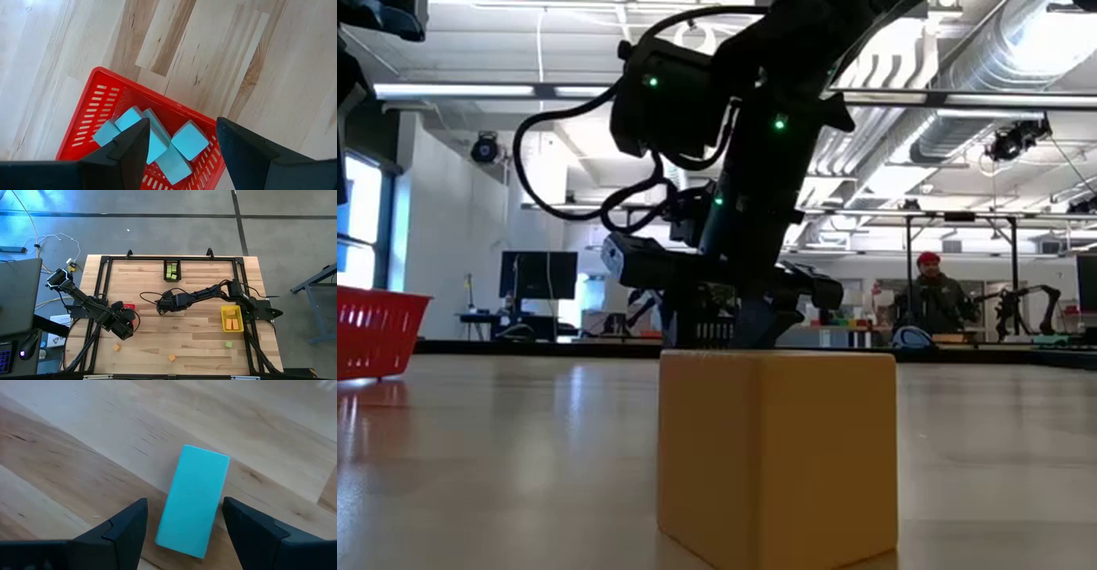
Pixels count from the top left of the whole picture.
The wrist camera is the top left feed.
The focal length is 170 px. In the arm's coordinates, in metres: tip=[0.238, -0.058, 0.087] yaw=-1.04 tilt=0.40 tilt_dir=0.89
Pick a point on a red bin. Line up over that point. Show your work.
Red bin: pixel (90, 114)
Where the gripper would land: (190, 114)
Offset right in the image ≈ -0.108 m
Offset up in the image ≈ 0.002 m
Image right, in the arm's axes = (cos(yaw), sin(yaw)) = (cos(-1.04), sin(-1.04)) = (0.506, -0.862)
Image up, in the arm's axes = (-sin(yaw), cos(yaw)) = (0.862, 0.506)
Move = offset right × image right + offset up × image up = -0.108 × (0.506, -0.862) + 0.002 × (0.862, 0.506) = (-0.053, 0.094) m
New position = tip + move = (0.238, -0.058) + (-0.053, 0.094) = (0.185, 0.036) m
Length of the move = √((-0.053)² + 0.094²) = 0.108 m
Lined up to begin with (within 0.02 m)? 0.108 ≥ 0.02, so no
